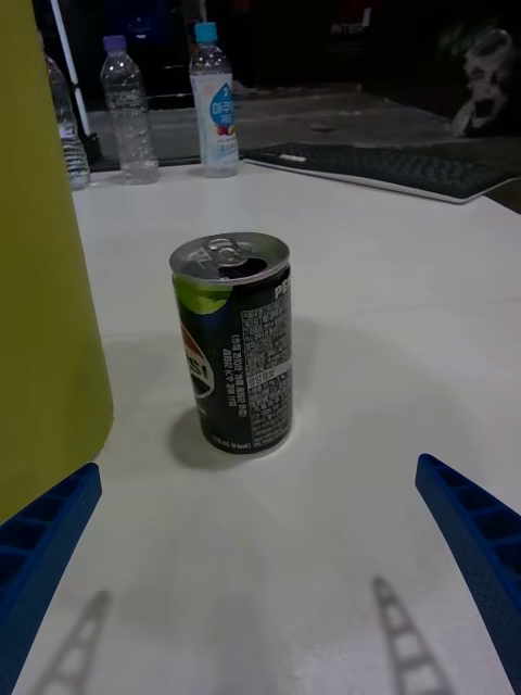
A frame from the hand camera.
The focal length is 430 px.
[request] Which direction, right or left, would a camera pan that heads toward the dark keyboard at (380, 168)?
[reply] right
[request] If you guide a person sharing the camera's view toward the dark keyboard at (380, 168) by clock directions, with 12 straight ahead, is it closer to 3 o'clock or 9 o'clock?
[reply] 3 o'clock
